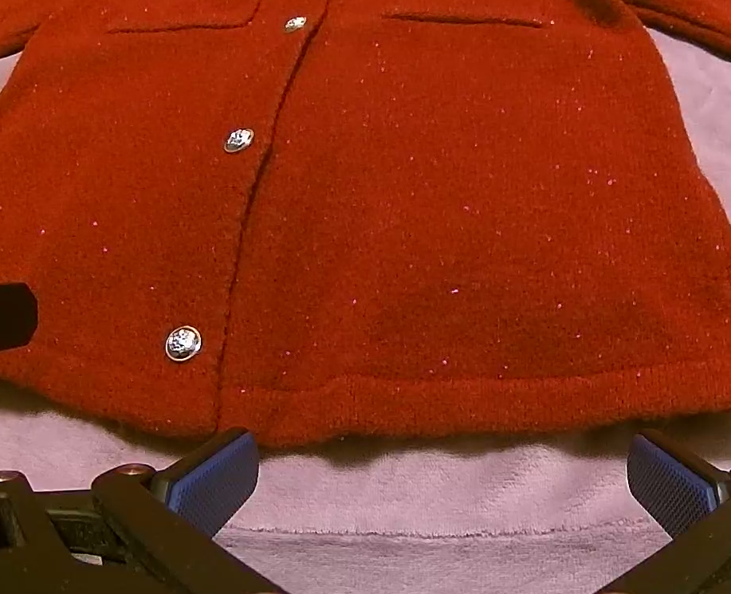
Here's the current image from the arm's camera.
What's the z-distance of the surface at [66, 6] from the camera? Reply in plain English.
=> Looking through the camera, the surface at [66, 6] is about 40.2 cm away.
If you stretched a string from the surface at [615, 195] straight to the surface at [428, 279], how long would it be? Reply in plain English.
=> The distance of the surface at [615, 195] from the surface at [428, 279] is about 10.2 cm.
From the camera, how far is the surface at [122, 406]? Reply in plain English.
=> The distance from the camera to the surface at [122, 406] is 24.7 cm.
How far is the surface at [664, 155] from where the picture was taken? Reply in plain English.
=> The surface at [664, 155] is at a depth of 27.2 cm.
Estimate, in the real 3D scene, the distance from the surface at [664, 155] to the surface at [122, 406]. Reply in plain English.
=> As the crow flies, the surface at [664, 155] to the surface at [122, 406] is 28.9 cm.
